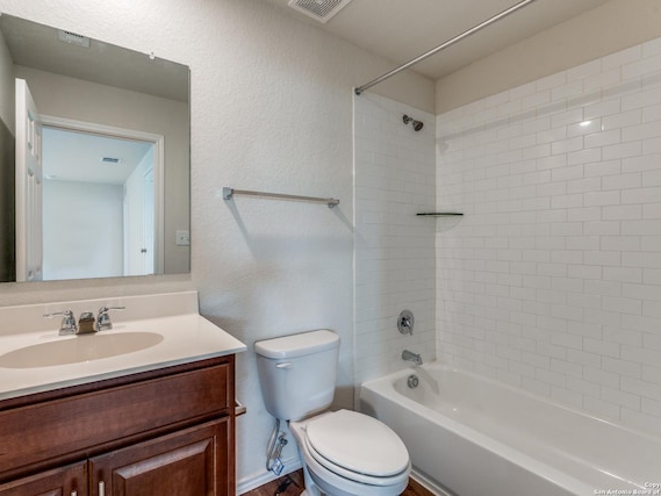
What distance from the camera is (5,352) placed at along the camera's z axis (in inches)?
39.5

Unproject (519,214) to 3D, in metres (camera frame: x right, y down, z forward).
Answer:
(1.12, -0.20, 2.09)

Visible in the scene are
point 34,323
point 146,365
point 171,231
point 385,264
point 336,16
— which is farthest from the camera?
point 385,264

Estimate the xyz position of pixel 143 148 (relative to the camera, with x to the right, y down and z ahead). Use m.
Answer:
(-0.79, -0.42, 1.45)

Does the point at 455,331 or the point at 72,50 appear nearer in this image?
the point at 72,50

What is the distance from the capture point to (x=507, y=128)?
7.06 feet

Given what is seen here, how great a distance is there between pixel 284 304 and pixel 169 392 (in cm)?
86

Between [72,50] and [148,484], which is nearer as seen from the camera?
[148,484]

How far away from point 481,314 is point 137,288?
6.53ft

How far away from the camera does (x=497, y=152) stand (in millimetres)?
2199

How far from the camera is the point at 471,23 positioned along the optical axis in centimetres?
192

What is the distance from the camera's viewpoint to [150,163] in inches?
57.4

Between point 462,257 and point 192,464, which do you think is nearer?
point 192,464

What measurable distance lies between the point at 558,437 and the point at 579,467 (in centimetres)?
15

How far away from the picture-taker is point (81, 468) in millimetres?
852

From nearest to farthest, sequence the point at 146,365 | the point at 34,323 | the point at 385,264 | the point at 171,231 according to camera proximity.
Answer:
the point at 146,365 < the point at 34,323 < the point at 171,231 < the point at 385,264

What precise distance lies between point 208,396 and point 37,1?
1.48m

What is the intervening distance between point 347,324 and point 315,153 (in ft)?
3.27

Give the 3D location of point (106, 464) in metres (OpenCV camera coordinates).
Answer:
(-0.58, 0.56, 0.88)

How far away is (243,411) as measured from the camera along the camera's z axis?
112 centimetres

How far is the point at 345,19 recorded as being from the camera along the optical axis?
1835mm

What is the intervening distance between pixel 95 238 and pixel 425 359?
6.91ft

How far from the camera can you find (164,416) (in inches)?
38.1
